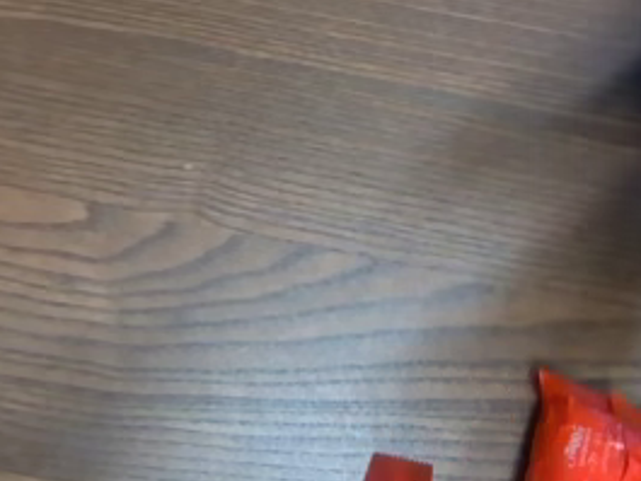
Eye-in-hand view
**Depth-wise, the spot at pixel <8, 472> or the spot at pixel <472, 165>: which comes first?
a) the spot at pixel <8, 472>
b) the spot at pixel <472, 165>**
a)

**Depth estimate for the spot at pixel <107, 322>, please.
a) 20 inches
b) 8 inches
c) 13 inches
d) 32 inches**
c)

**Does the gap between the lens and the spot at pixel <192, 281> exceed 20 inches?
a) Yes
b) No**
b)

**Would you say the spot at pixel <262, 13> lies more than 40 inches from where the camera is?
a) Yes
b) No**
b)

**Distance of the spot at pixel <73, 47> from the lens?
a) 21 inches
b) 30 inches
c) 15 inches
d) 10 inches**
c)

**Please tell me the depth of the spot at pixel <364, 443> as seen from the camera.
a) 1 inch
b) 6 inches
c) 13 inches
d) 3 inches**
c)

